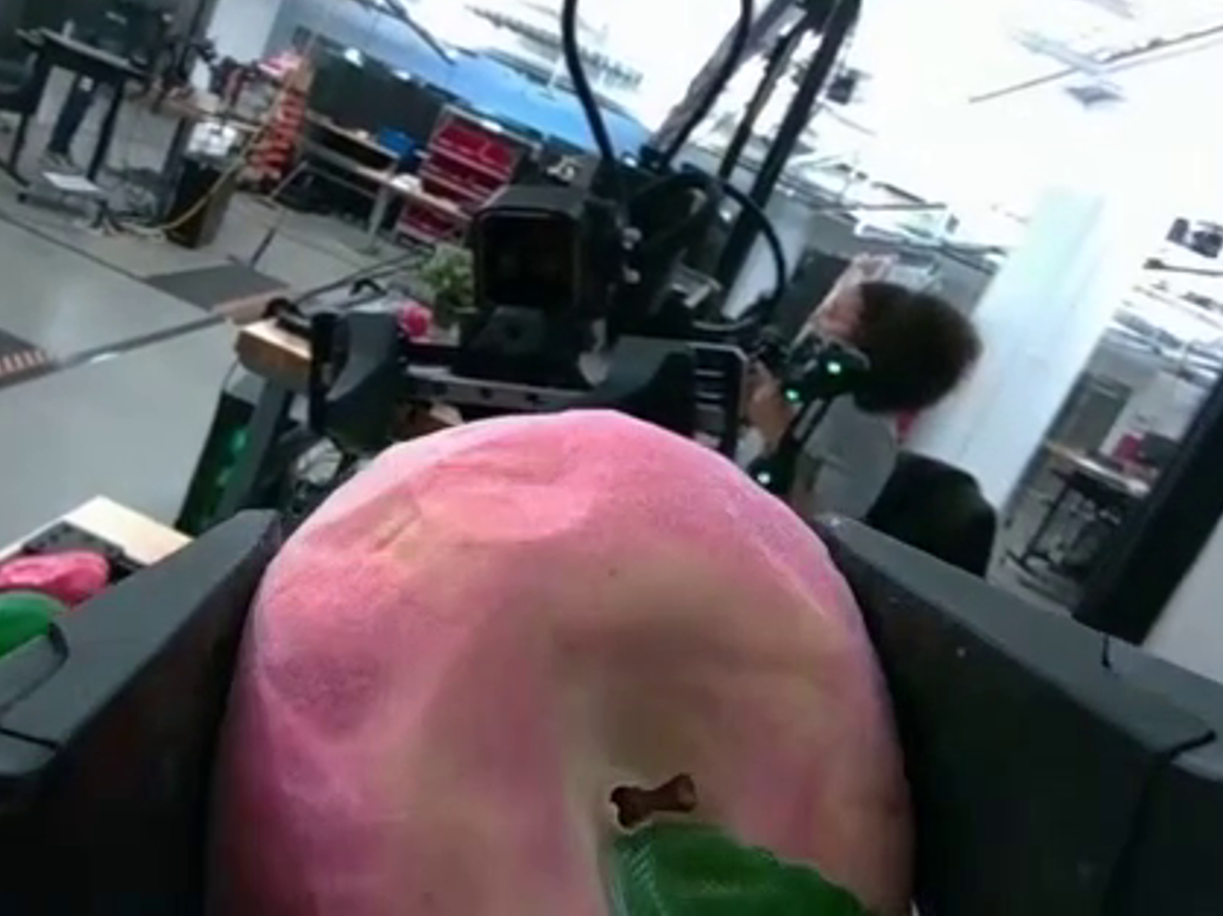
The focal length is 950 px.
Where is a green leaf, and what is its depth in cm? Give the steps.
Location: (686, 873)
Opposite edges: (612, 869), (814, 869)
Apparent size = 814 - 612 = 202 px
Real size ≈ 1.6 cm
Distance = focal length × real size / apparent size = 950 × 1.6 / 202 = 7.5 cm
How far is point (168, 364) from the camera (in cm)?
386.3
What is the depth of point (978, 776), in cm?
7.7
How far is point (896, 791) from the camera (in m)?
0.082
